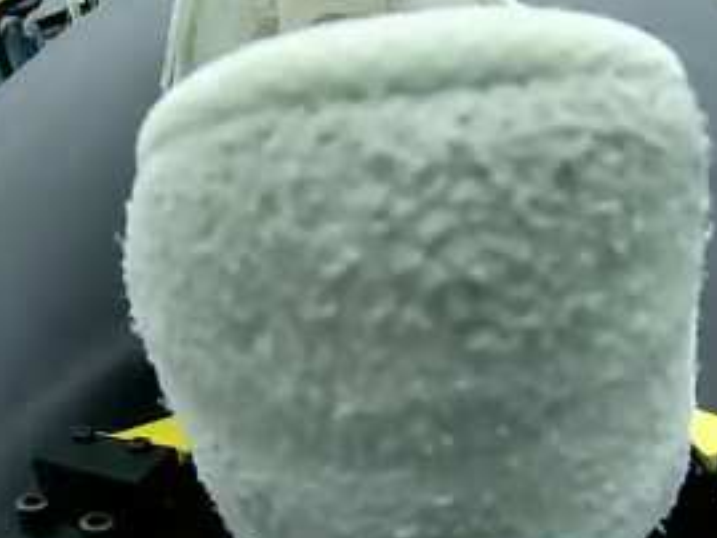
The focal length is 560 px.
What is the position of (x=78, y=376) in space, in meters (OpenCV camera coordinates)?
(-0.096, 0.038, 0.172)

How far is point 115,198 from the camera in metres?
0.252

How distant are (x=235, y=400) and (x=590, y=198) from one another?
44 mm

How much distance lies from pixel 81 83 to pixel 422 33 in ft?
1.471

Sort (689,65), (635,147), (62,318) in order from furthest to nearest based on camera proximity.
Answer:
(689,65), (62,318), (635,147)

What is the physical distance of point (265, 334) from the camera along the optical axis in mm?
57

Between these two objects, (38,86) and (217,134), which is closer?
(217,134)

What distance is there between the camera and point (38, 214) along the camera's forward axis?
25.8 centimetres

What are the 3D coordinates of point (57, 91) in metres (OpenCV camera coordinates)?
(-0.259, -0.138, 0.407)

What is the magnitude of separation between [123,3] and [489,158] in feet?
2.463

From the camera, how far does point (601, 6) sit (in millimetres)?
335

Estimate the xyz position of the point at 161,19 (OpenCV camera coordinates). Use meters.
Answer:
(-0.211, -0.245, 0.509)

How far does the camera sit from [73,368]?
0.573 feet

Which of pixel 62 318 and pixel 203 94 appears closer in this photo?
pixel 203 94

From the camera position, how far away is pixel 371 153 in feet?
0.164

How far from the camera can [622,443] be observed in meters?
0.059

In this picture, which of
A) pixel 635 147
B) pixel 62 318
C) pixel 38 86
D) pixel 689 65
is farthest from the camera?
pixel 38 86

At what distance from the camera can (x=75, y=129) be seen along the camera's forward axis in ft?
1.086

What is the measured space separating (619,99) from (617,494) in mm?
47

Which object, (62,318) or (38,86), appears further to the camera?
(38,86)

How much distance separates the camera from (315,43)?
0.051m

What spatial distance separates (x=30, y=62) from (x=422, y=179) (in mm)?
641
